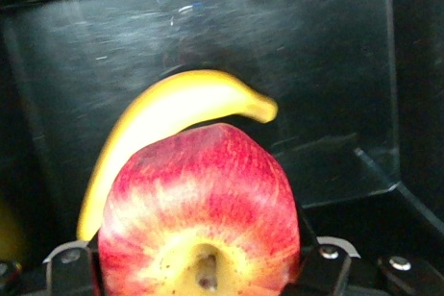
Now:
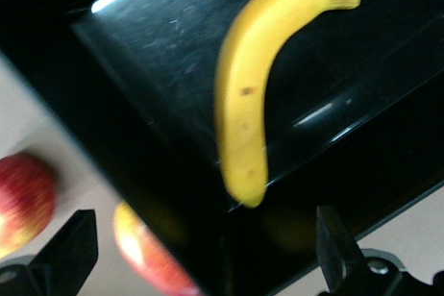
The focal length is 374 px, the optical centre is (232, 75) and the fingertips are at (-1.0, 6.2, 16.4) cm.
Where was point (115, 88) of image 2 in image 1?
[16, 93]
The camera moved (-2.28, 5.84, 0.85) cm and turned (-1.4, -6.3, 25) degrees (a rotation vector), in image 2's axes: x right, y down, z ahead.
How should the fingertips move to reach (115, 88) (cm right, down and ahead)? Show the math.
In image 1: (16, 93)
Lens distortion: small
Without the rotation = (16, 93) rotated by (1.4, 6.3, -25) degrees = (91, 160)
Disparity in y = 160 - 88 = 72 px
Pixels from centre = 160 - 75 = 85 px
Depth = (focal length × move down - pixels from centre × move ahead) / disparity = (374 × 5.84 - 85 × 0.85) / 72 = (2184.16 - 72.25) / 72 = 2111.91 / 72 = 29.3 cm
Right of the camera = (x - centre x) × depth / focal length = (115 - 232) × 29.3 / 374 = -9.2 cm
Down from the camera = (y - centre y) × depth / focal length = (88 - 75) × 29.3 / 374 = 1.0 cm
Offset = (right, down, depth) - fingertips = (-9.2, 1.0, 29.3) - (-1.0, 6.2, 16.4) = (-8.2, -5.2, 12.9) cm
Between the fingers? no
